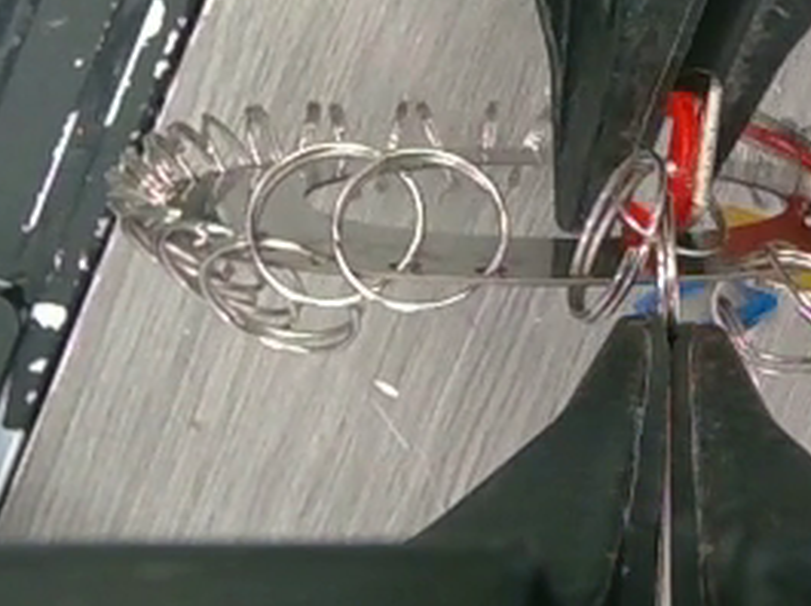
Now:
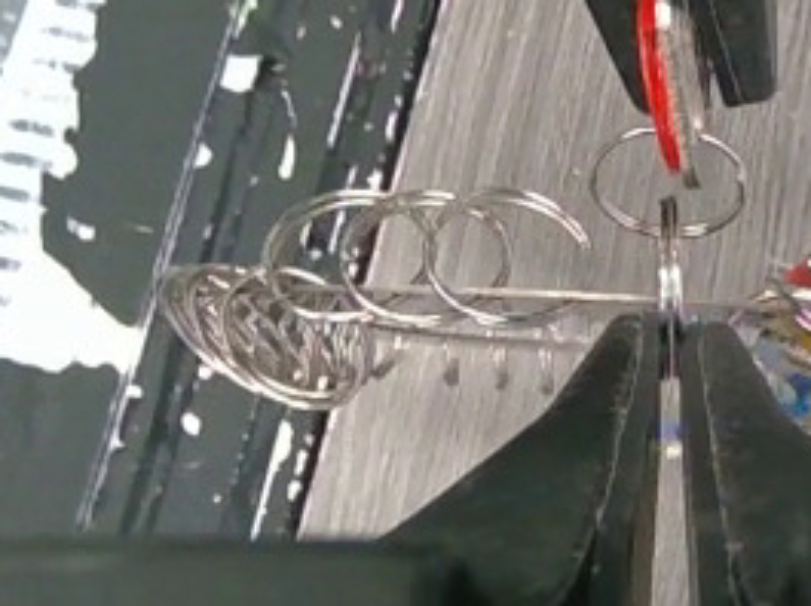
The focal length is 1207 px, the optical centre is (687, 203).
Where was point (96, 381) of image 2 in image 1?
out of view
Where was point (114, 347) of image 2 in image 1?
out of view
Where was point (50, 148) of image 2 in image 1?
out of view
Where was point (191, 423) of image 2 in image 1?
out of view
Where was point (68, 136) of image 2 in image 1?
out of view
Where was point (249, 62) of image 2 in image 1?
out of view
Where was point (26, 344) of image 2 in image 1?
out of view
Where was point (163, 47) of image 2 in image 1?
out of view
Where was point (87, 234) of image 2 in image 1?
out of view
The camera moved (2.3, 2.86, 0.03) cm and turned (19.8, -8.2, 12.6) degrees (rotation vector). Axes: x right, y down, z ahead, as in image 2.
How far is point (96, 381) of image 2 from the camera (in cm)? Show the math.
Same point in image 1: out of view, so can't triangulate
Depth: about 37.0 cm
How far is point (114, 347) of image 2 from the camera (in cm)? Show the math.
Same point in image 1: out of view, so can't triangulate
Depth: about 37.3 cm
